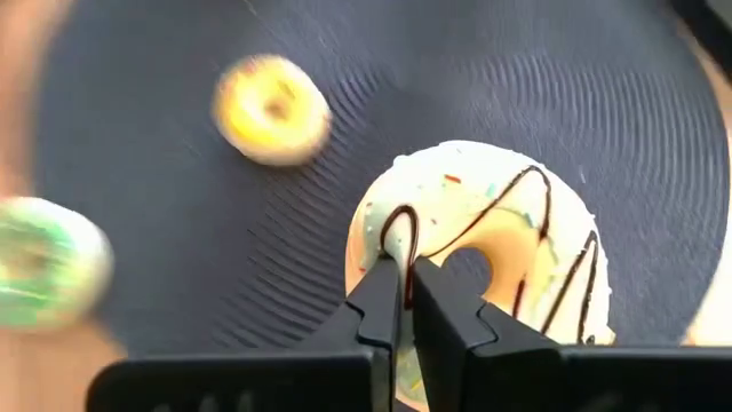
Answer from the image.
estimated depth of the point at 512,242	0.115 metres
measured depth of the point at 158,121	0.190 metres
the point at 158,121 / the point at 512,242 distance	0.179 metres
range to the point at 198,169	0.182 metres
nearest to cam (the point at 689,82|the point at 308,150)	the point at 308,150
